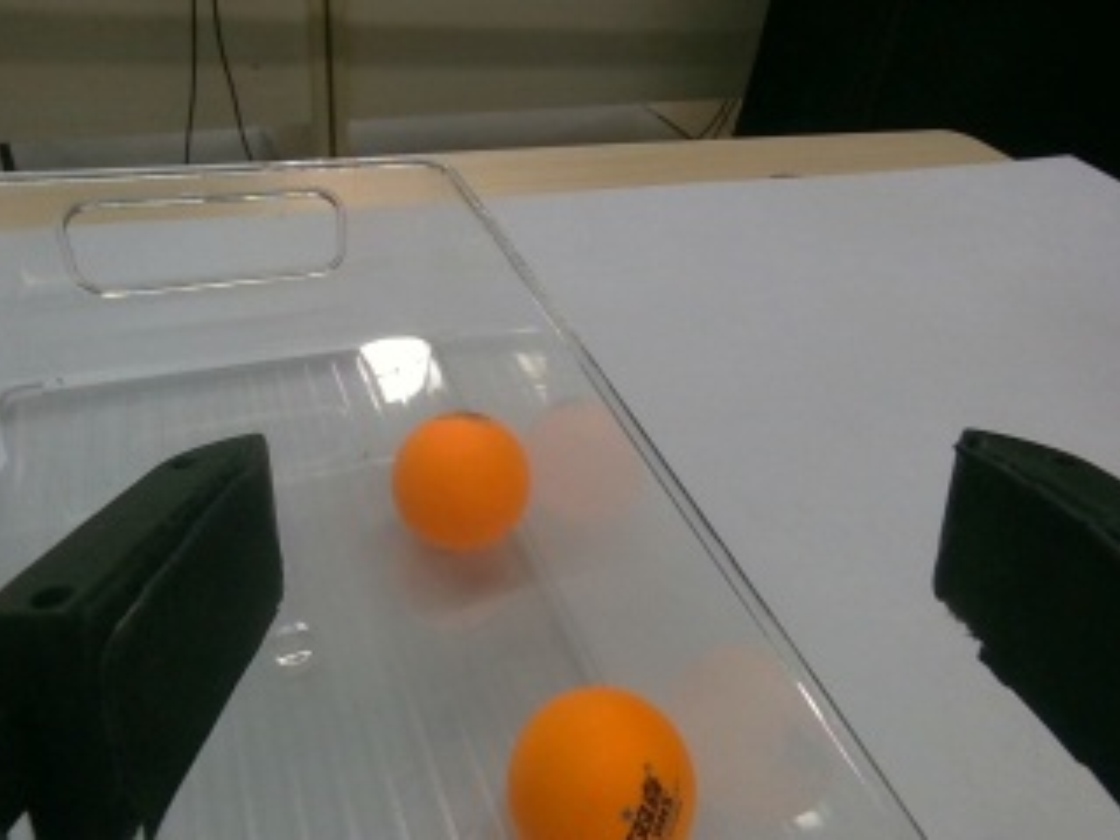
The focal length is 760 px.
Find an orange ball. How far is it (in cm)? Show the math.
Position in the image: (600, 778)
Edge pixels: (512, 763), (691, 763)
Apparent size = 691 - 512 = 179 px
Actual size: about 3.7 cm
Depth = focal length * actual size / apparent size = 760 * 3.7 / 179 = 15.7 cm
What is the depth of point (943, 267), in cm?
41.9
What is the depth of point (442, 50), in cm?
140.6
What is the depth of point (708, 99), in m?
1.728
